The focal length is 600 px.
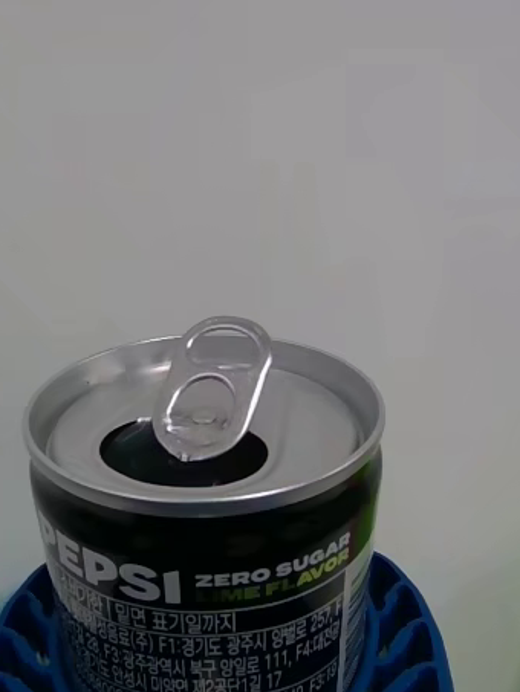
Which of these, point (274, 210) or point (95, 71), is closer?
point (95, 71)

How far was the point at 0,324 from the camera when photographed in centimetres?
26.3

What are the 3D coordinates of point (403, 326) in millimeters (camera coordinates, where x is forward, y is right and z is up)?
(329, 76, 11)

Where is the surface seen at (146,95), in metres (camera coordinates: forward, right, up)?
(0.254, -0.049, 0.107)

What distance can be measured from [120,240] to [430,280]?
164 millimetres

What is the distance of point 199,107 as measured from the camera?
0.862ft

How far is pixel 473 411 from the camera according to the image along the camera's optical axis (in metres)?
0.361

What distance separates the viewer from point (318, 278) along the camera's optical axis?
0.305m

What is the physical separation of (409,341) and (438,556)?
0.500 feet

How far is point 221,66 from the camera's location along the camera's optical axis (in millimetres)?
261

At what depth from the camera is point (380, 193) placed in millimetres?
302

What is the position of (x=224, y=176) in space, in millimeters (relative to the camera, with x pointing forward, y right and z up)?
(275, -17, 77)

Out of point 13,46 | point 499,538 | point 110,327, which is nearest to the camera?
point 13,46

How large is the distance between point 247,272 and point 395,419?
125 millimetres

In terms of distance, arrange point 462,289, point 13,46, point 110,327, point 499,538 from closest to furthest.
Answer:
1. point 13,46
2. point 110,327
3. point 462,289
4. point 499,538

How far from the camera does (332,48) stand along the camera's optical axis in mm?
274

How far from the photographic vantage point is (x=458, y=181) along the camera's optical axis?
0.313 m

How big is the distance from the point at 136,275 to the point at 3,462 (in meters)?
0.112

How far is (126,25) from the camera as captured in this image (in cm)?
24.4

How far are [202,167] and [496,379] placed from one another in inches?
8.30

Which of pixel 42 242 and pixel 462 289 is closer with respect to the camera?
pixel 42 242

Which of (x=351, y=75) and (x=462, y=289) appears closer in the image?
(x=351, y=75)

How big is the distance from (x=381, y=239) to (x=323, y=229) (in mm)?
32
